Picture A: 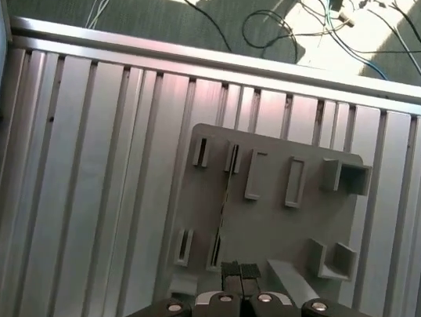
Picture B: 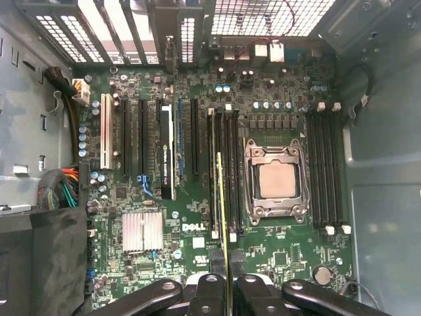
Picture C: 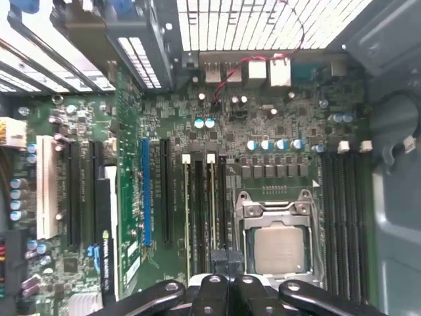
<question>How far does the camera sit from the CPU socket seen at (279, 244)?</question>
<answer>About 0.225 m.</answer>
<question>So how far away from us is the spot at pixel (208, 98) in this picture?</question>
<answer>About 0.235 m.</answer>
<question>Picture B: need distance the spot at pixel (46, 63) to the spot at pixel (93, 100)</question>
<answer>About 0.066 m.</answer>
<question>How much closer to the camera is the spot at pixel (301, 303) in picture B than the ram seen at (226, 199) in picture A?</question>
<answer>0.266 m.</answer>
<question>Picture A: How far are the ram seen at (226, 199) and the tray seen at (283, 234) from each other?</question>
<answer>About 0.079 m.</answer>
